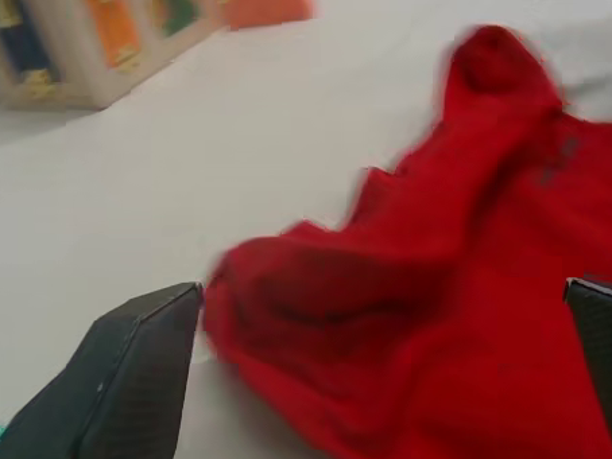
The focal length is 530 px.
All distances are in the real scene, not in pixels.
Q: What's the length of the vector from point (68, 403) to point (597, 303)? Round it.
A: Roughly 8 cm.
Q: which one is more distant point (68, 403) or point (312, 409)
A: I'd go with point (312, 409).
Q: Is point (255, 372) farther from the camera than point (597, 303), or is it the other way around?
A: The farther one is point (255, 372).
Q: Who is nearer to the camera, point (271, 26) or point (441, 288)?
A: Going with point (441, 288).
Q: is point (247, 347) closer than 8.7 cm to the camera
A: no
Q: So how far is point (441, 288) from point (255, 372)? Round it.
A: Close to 7 cm.
